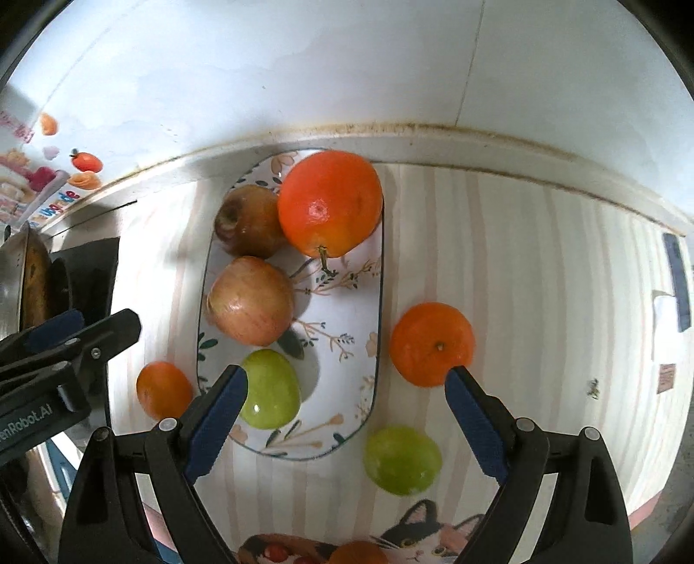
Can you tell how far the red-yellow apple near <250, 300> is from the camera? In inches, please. 6.9 in.
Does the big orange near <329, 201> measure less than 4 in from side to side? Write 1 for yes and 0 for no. 1
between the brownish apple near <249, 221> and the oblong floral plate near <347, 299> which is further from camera The oblong floral plate.
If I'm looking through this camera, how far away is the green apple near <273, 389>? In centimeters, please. 17.1 cm.
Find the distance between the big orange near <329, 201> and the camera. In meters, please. 0.165 m.
